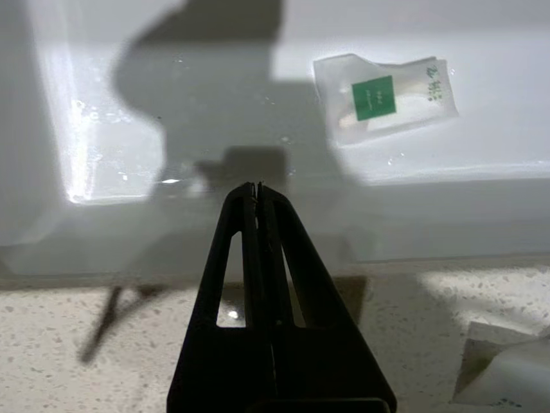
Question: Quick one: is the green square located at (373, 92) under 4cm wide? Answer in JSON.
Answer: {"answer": true}

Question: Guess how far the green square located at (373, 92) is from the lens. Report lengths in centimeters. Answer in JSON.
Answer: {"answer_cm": 31.4}

